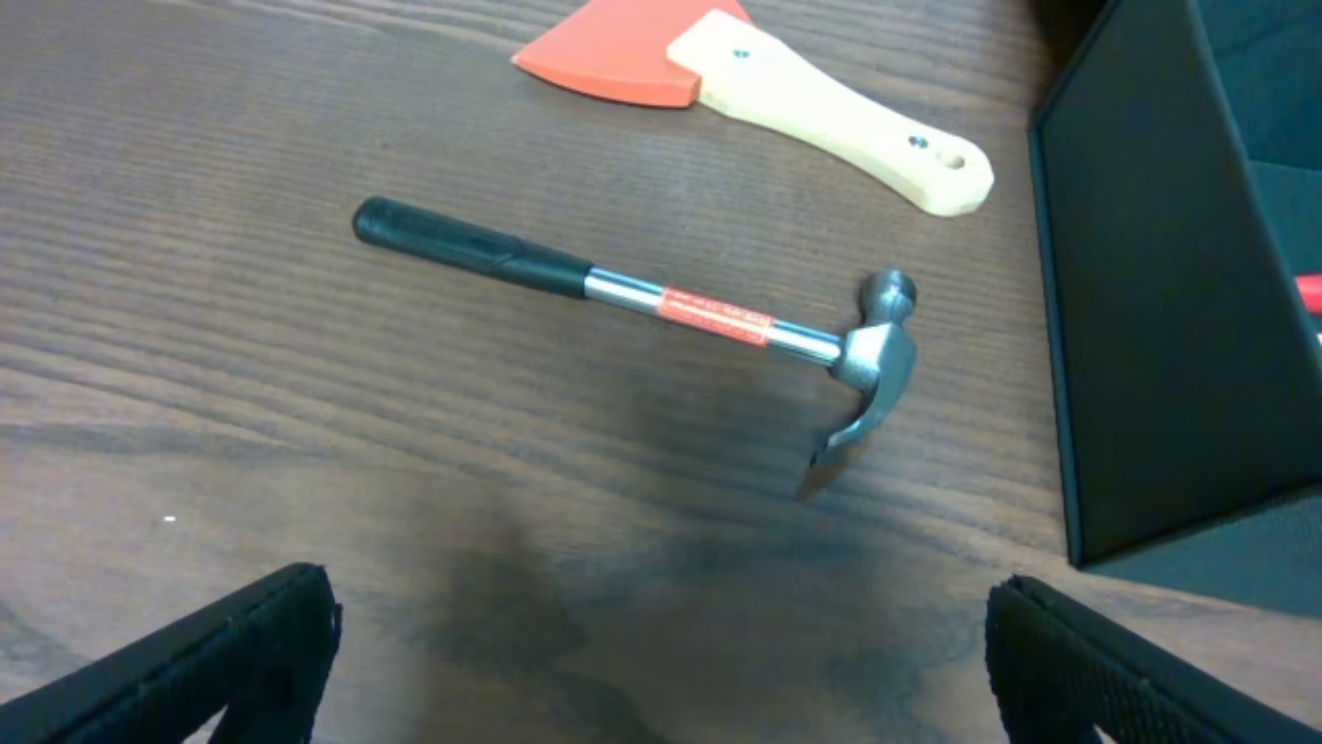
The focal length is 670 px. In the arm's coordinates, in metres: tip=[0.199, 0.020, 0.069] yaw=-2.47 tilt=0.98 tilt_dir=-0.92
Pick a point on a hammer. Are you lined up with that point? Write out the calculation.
Hammer: at (870, 358)
Where the gripper would land, going straight down: (649, 672)
Gap right in the picture: about 0.062 m
Gap up in the picture: about 0.083 m
Picture right, in the arm's axes = (cos(yaw), sin(yaw)) = (cos(-2.47), sin(-2.47)) = (-0.783, -0.622)
Picture up, in the arm's axes = (-sin(yaw), cos(yaw)) = (0.622, -0.783)
Move = gap right * picture right + gap up * picture up = 0.062 * (-0.783, -0.622) + 0.083 * (0.622, -0.783) = (0.003, -0.104) m
Goal = tip + move = (0.199, 0.020) + (0.003, -0.104) = (0.202, -0.084) m
Distance to move = sqrt(0.003^2 + (-0.104)^2) = 0.104 m
Lined up (within 0.02 m)? 0.104 >= 0.02, so no
